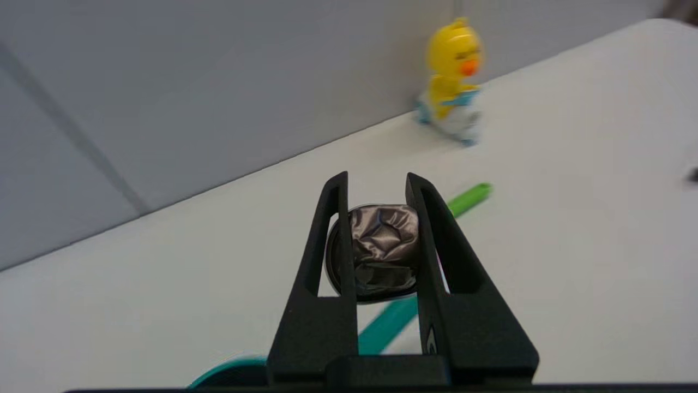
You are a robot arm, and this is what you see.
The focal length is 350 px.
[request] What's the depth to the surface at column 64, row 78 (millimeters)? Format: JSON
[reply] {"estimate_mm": 291}
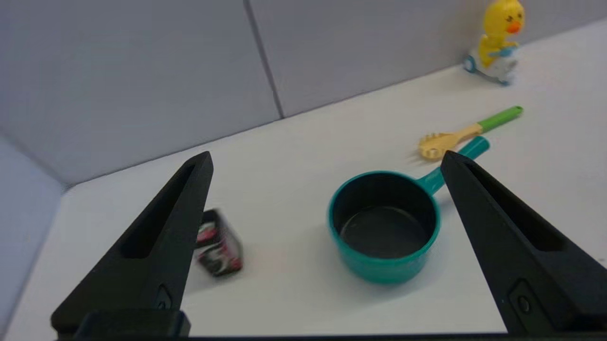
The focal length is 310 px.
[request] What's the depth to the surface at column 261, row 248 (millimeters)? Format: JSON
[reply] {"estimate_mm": 398}
